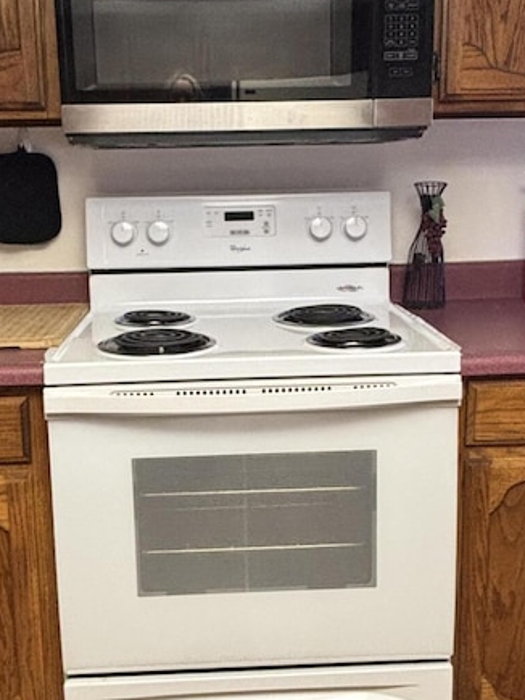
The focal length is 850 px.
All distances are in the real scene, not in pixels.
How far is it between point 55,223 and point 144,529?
82cm

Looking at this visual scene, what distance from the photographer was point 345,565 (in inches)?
65.1

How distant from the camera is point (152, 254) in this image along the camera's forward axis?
197cm

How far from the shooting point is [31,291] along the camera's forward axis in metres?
2.07

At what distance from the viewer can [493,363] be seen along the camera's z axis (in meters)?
1.63

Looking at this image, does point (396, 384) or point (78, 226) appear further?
point (78, 226)

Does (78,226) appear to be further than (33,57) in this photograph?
Yes

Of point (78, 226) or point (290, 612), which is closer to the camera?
point (290, 612)

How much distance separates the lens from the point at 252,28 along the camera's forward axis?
166 centimetres

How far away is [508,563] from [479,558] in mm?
61

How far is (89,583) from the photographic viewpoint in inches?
63.5

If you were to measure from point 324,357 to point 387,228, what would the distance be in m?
0.58

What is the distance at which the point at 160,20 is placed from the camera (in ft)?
5.37

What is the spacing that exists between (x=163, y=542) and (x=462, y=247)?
42.3 inches

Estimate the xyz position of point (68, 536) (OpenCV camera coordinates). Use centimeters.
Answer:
(-36, 34, 159)

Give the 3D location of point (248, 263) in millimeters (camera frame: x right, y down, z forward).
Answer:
(-33, -202, 1988)

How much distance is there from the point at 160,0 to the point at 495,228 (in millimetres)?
1014

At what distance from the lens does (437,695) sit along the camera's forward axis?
1.71 metres

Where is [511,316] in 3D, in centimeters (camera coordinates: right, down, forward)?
(56, -8, 194)

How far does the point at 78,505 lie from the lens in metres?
1.58

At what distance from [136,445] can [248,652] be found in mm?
460
